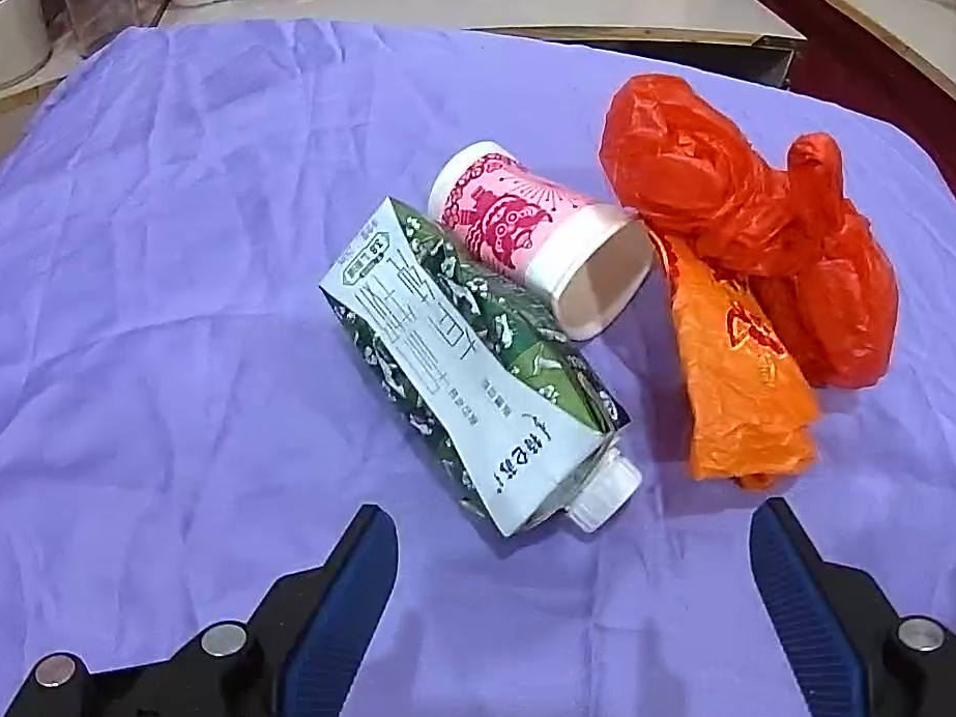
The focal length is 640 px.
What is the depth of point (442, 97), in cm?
37.1
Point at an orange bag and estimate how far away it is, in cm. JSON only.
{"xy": [734, 383], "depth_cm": 20.5}
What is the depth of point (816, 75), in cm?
73.3
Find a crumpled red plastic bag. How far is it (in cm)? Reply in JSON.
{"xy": [734, 197], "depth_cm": 21.2}
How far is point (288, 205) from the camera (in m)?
0.294
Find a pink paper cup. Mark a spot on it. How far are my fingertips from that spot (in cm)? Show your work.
Where the fingertips would meet: at (569, 506), depth ≈ 13.1 cm
Pink paper cup: at (538, 233), depth ≈ 23.5 cm
Forward = object depth - fingertip depth = 23.5 - 13.1 = 10.4 cm
Right of the fingertips ≈ -1.2 cm
Down from the fingertips ≈ -7.4 cm
Total distance = √(forward² + right² + down²) = √(10.4² + (-1.2)² + (-7.4)²) = 12.8 cm
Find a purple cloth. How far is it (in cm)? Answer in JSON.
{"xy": [103, 394], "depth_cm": 21.0}
